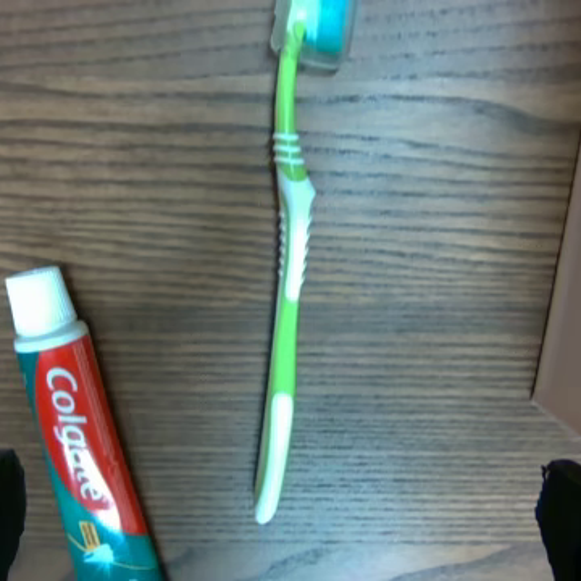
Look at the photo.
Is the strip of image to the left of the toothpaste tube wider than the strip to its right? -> no
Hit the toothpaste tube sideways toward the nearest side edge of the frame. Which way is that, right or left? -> left
